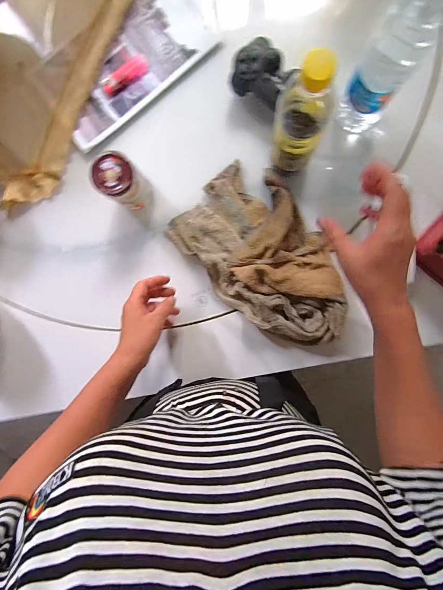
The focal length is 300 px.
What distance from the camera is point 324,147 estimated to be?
468 millimetres

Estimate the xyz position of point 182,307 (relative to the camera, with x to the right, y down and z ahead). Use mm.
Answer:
(-65, 20, 502)

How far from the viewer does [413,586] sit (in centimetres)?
17.2

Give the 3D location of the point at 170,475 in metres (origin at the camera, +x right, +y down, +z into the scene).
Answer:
(-0.034, 0.119, 0.199)

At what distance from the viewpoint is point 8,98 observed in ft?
1.577

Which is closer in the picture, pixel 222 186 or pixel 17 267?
pixel 222 186

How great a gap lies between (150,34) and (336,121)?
0.333 meters

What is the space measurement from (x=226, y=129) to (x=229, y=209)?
0.513ft

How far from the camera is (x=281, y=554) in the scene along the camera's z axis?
6.51 inches

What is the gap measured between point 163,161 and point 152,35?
7.56 inches

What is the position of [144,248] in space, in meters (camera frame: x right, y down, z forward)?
(-0.130, -0.079, 0.506)

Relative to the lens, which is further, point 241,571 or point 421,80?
point 421,80

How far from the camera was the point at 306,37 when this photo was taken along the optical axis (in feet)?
1.547

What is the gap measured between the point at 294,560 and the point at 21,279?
56.9 centimetres

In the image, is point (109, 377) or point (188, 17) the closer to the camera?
point (109, 377)

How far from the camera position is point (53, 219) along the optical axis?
51.7cm

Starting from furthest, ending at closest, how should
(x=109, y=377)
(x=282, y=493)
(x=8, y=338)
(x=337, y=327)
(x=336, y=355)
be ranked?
(x=8, y=338), (x=336, y=355), (x=337, y=327), (x=109, y=377), (x=282, y=493)

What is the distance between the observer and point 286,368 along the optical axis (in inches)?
18.45

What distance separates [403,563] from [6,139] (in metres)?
0.696

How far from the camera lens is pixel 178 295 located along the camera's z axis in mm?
504

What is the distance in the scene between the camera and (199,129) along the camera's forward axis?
0.520 m

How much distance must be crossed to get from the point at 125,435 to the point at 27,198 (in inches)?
18.62

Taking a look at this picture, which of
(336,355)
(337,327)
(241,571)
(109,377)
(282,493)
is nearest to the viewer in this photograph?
(241,571)
